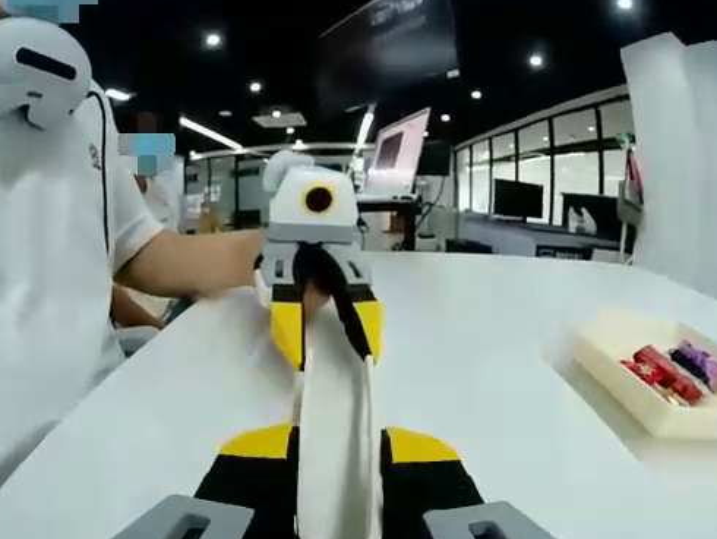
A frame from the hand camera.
Point x=84, y=268 is at a depth of 20.3 centimeters.
Point x=188, y=421 is at a depth of 14.2 centimeters.
Point x=547, y=355 is at a depth of 23.0 centimeters.
Point x=432, y=271 is at a depth of 53.1 centimeters.
Point x=385, y=25 is at a depth of 69.5 centimeters.
Point x=252, y=469 is at a depth of 6.6 centimeters.
The image puts point x=283, y=131 at a depth of 507.8 centimeters.
